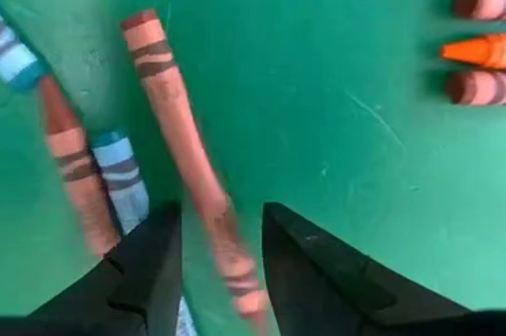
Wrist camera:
**Question:** Q: in the gripper's frame, how should the end effector translate to align with the light blue crayon at x=121, y=176? Reply in plain English.
**Answer:** To center the light blue crayon at x=121, y=176 on the tool axis, the gripper moves 2.6 centimetres to the left and 1.4 centimetres up.

**Question:** Please give the three-axis offset from the jaws to the short paper-wrapped wax crayons at x=191, y=168. Reply in plain English.
**Answer:** Relative to the jaws and in their own frame, the short paper-wrapped wax crayons at x=191, y=168 are 1.0 centimetres to the left, 1.4 centimetres up and 0.3 centimetres forward.

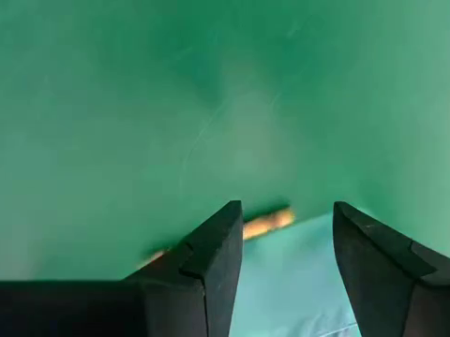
**Question:** Q: in the gripper's frame, how should the end effector translate to align with the crayon at x=269, y=223? Reply in plain English.
**Answer:** To center the crayon at x=269, y=223 on the tool axis, the gripper moves 0.8 centimetres to the left and 3.6 centimetres down.

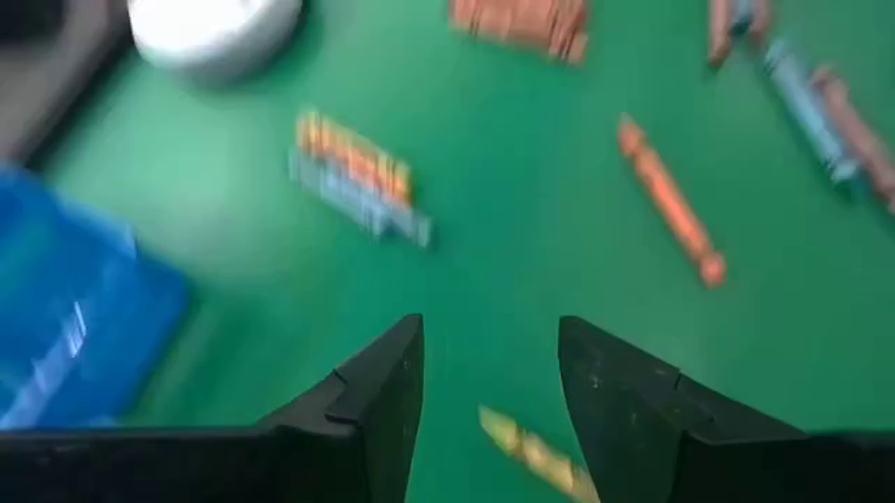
**Question:** Q: in the gripper's frame, how should the end effector translate to align with the yellow crayon at x=529, y=450? Reply in plain English.
**Answer:** To center the yellow crayon at x=529, y=450 on the tool axis, the gripper moves 2.3 centimetres to the right and 9.1 centimetres down.

